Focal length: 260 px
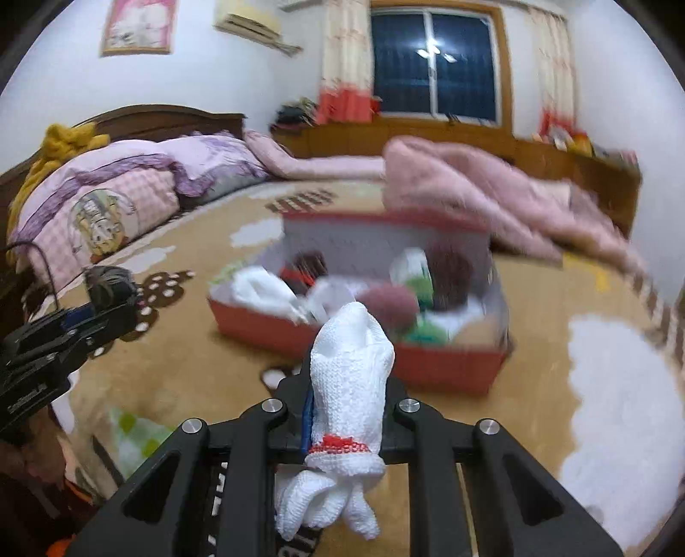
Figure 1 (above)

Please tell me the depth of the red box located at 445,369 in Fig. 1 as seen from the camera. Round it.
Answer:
7 in.
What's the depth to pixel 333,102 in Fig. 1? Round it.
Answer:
82 in.
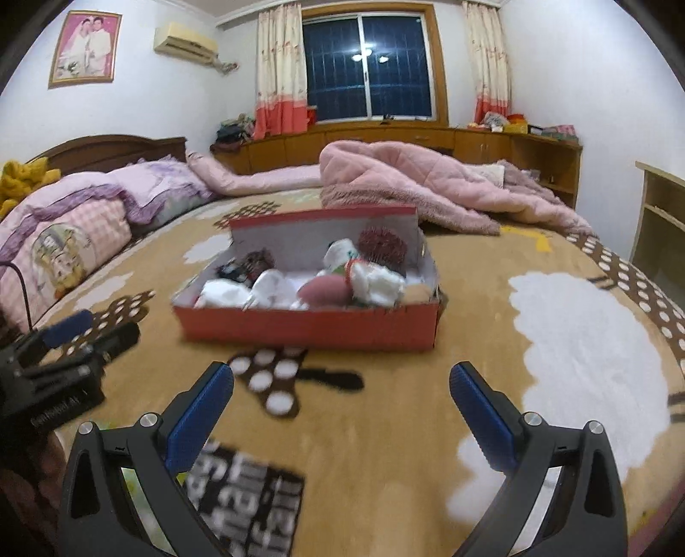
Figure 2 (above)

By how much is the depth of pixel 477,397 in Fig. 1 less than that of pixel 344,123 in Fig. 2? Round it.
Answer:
84 in.
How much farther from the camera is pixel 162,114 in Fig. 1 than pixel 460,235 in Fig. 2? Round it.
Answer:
25 in.
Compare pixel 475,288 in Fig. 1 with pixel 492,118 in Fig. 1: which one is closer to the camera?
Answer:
Pixel 475,288 in Fig. 1.
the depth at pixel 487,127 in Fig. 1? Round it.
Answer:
73 in.
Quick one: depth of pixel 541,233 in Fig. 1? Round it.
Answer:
17 in.
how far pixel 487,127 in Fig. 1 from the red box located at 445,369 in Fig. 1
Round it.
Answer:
104 in.
